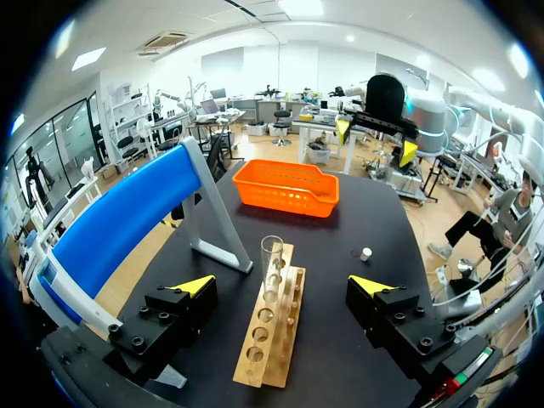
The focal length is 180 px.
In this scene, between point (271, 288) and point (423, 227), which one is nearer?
point (271, 288)

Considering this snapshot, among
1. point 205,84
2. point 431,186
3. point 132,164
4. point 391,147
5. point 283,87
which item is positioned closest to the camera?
point 431,186

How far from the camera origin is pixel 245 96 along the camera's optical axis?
4503 mm

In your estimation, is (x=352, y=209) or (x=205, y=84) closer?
(x=352, y=209)

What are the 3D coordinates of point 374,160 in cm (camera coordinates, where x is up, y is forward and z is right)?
(92.2, 275.8, 164.2)

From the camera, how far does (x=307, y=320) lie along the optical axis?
283 mm

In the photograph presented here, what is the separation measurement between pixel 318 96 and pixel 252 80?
2.147 meters

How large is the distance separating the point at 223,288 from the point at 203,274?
2.38 inches

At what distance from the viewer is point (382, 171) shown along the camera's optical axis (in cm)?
201.3

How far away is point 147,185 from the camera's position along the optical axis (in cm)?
16.3

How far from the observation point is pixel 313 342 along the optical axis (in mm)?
251

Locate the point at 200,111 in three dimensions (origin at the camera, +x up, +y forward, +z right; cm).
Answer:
(160.2, 232.6, -126.9)

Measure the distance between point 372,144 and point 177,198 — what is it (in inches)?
167.73

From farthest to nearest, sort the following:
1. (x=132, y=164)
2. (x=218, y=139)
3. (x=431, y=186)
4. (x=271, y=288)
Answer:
(x=132, y=164) → (x=431, y=186) → (x=218, y=139) → (x=271, y=288)

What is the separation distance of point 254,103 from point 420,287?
5.417 metres

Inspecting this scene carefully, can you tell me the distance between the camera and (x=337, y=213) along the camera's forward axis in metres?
0.511

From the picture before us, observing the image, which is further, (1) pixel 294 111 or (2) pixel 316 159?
(1) pixel 294 111

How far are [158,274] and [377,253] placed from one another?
0.534 m

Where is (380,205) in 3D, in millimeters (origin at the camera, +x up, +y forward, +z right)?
(26, 552, 342)

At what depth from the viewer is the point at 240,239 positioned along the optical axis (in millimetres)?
432

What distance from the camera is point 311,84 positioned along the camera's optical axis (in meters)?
3.879

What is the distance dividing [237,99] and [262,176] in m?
4.924

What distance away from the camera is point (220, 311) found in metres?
0.290
